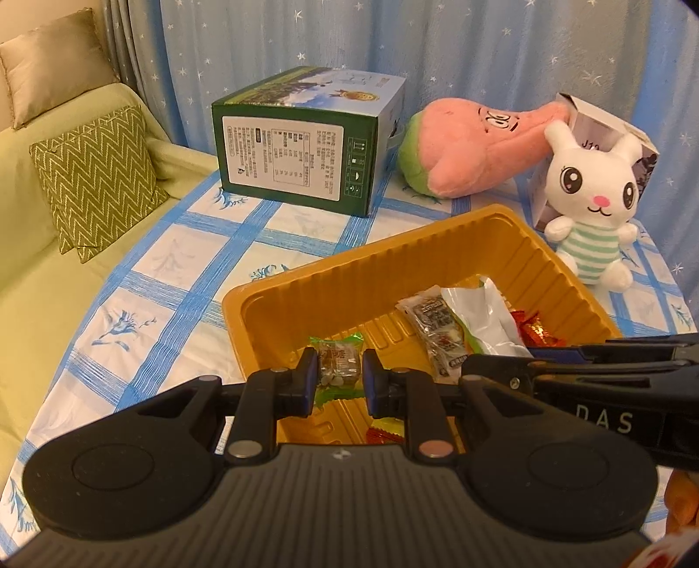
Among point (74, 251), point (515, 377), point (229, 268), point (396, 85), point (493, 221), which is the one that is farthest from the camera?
point (74, 251)

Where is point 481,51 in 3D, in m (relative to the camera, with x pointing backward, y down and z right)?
(-0.471, -0.428, 0.267)

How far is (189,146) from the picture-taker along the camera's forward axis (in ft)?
3.449

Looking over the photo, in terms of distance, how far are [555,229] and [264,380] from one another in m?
0.351

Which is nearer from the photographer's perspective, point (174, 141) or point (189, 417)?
point (189, 417)

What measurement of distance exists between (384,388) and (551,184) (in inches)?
13.03

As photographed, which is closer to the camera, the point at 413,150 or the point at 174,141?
the point at 413,150

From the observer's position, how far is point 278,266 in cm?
32.5

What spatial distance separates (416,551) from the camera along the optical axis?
1.37 inches

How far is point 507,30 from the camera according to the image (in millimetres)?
422

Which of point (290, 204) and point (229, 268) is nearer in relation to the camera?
point (229, 268)

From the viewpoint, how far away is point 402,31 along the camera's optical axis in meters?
0.517

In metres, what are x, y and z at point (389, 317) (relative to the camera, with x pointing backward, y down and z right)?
(-0.283, 0.037, 0.043)

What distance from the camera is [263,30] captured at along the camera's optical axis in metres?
0.631

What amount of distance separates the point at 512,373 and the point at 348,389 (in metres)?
0.075

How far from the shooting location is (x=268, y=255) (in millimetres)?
337

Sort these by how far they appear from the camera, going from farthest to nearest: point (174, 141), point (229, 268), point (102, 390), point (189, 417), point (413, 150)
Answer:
point (174, 141), point (413, 150), point (229, 268), point (102, 390), point (189, 417)

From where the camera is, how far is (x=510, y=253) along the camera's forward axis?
28.5 centimetres

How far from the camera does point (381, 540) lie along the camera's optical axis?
38 millimetres

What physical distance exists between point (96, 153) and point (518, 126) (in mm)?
1034

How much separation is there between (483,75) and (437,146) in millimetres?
318

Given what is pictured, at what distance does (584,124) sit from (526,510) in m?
0.412

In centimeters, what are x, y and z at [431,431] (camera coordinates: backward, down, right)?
(-6.6, 3.5, 2.0)
